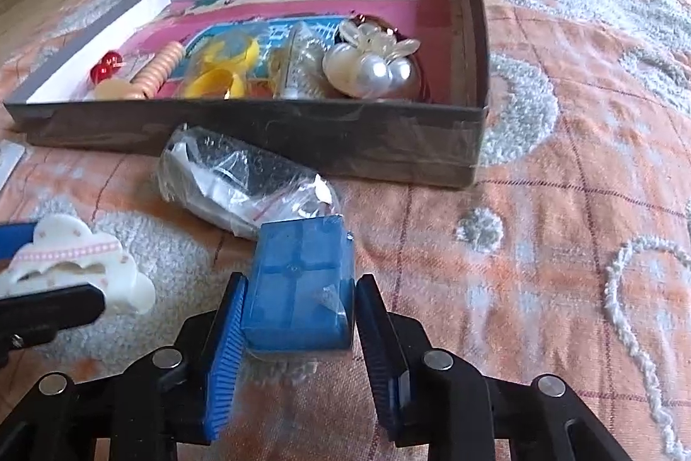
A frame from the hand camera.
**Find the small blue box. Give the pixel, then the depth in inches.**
(299,287), 4.2 inches

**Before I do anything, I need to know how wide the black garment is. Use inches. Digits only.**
No black garment in this image

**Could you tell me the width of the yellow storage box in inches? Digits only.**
Not in frame

